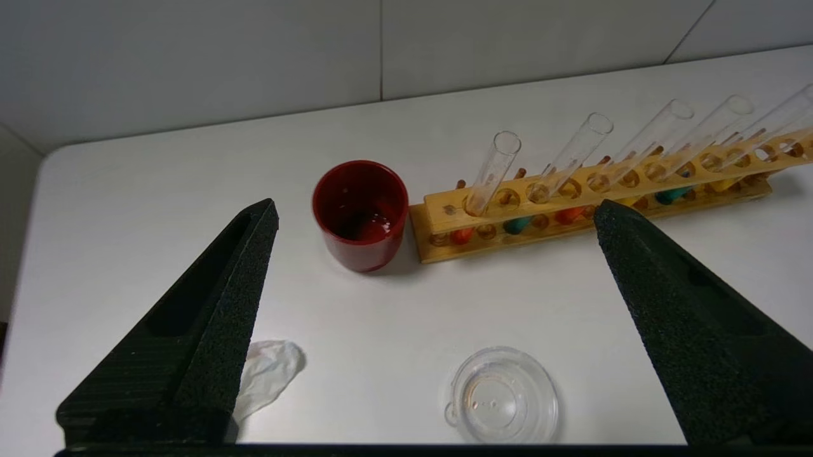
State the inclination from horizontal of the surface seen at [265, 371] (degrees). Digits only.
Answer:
33
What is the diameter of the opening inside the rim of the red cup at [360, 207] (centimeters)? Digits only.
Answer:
8
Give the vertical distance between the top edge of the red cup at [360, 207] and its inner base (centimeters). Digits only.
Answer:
9
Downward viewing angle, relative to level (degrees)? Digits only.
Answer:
65
